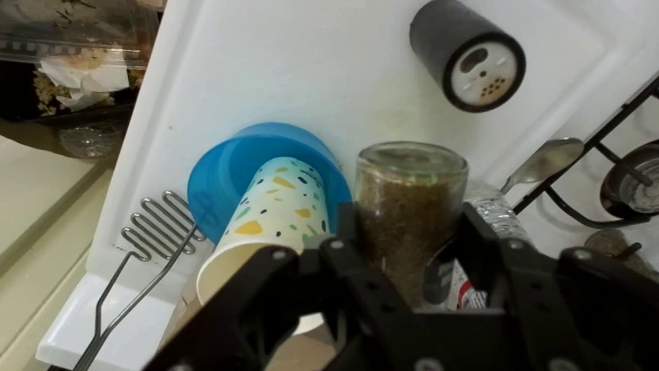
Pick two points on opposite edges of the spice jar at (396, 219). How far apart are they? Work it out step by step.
Physical span ≈ 3.6 cm
Edges: (358, 210), (452, 232)
Span in pixels = √((452 − 358)² + (232 − 210)²) = 97 px
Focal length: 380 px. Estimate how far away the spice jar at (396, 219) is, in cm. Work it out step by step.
Depth = focal length × physical span ÷ span in pixels = 380 × 3.6 ÷ 97 = 14.1 cm
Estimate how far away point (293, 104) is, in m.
0.279
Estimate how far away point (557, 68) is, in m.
0.259
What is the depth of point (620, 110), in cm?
31.6
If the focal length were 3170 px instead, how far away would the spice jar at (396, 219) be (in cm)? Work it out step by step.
Depth = focal length × physical span ÷ span in pixels = 3170 × 3.6 ÷ 97 = 117.6 cm
